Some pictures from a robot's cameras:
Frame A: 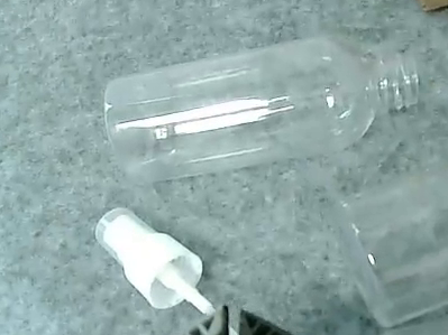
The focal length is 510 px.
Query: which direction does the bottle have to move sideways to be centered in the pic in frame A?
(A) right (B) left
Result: B
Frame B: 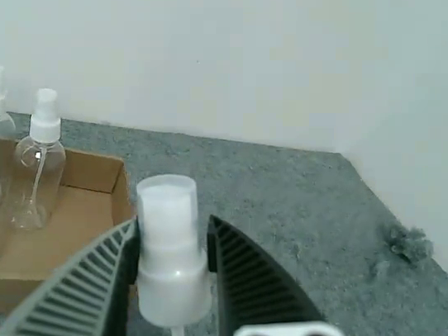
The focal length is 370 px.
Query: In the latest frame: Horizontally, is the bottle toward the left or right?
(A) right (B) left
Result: B
